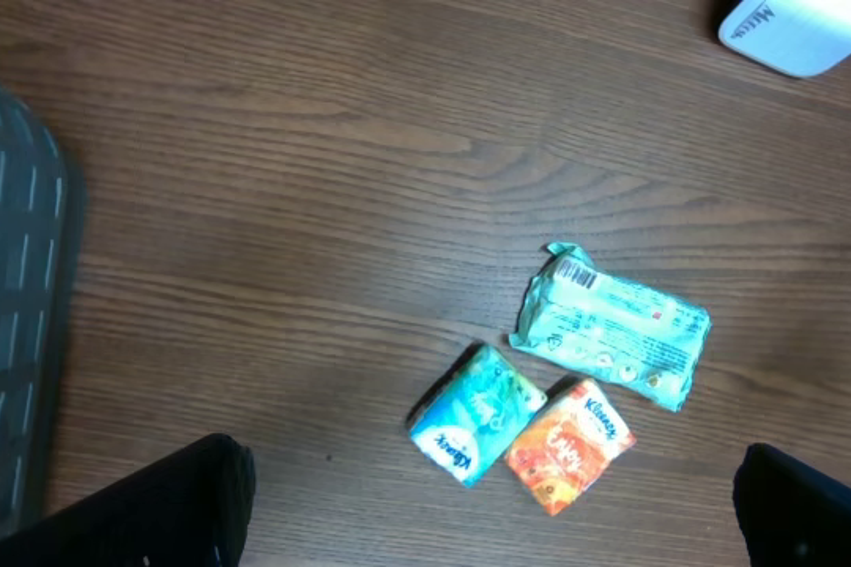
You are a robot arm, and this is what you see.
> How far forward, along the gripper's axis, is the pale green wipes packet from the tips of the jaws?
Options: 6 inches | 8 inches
8 inches
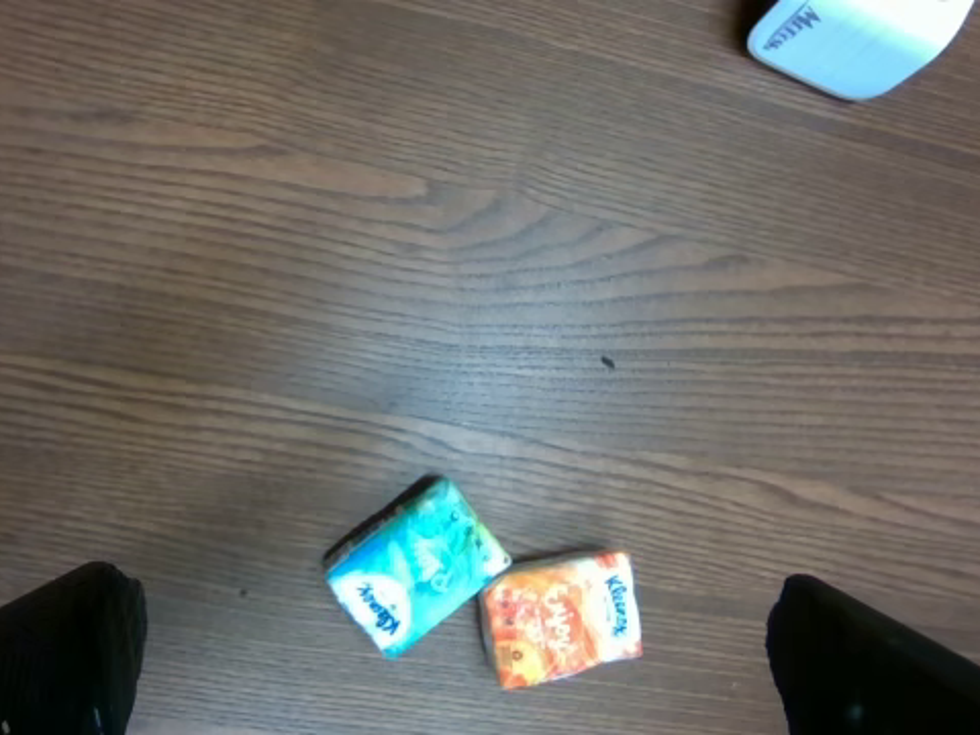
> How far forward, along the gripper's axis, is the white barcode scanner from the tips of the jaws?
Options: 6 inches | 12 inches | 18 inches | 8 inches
12 inches
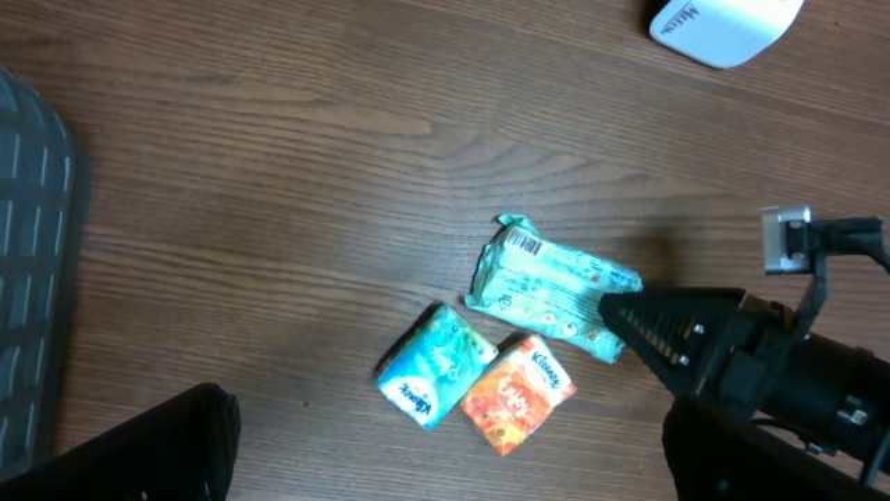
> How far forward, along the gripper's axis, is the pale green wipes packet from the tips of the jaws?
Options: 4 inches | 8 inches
8 inches
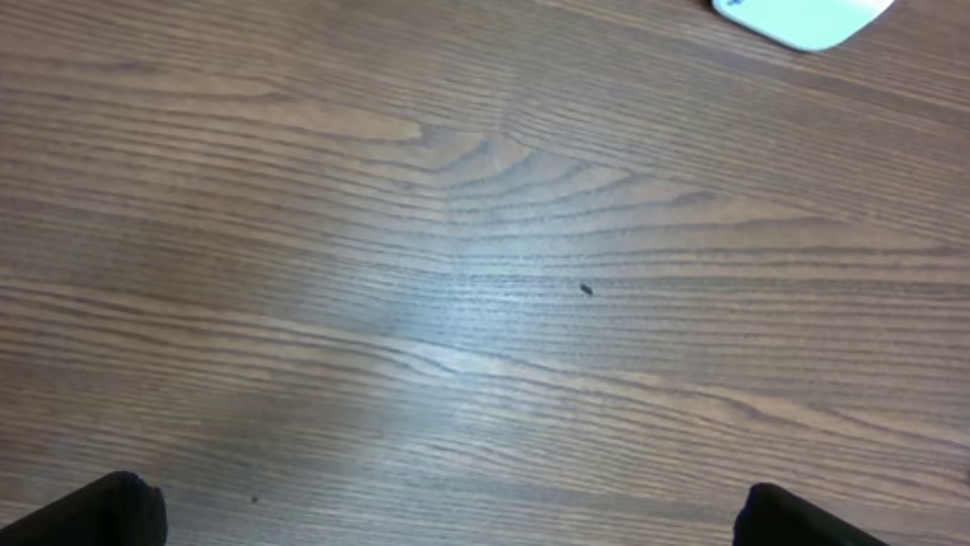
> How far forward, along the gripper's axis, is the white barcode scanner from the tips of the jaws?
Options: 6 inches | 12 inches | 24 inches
12 inches
